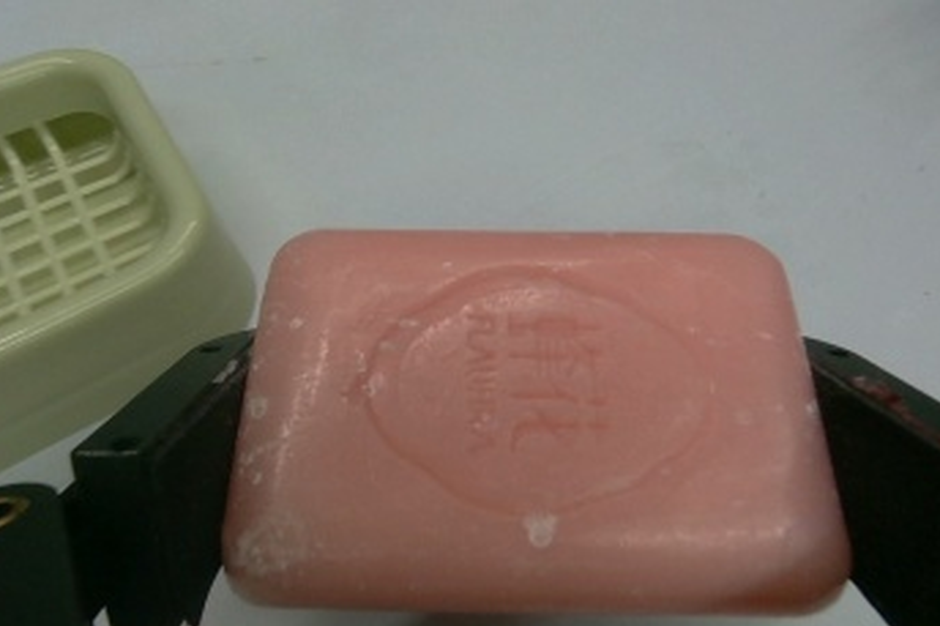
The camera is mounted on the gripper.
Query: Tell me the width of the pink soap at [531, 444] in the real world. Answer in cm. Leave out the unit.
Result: 4.3
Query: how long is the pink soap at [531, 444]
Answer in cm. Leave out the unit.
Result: 6.6
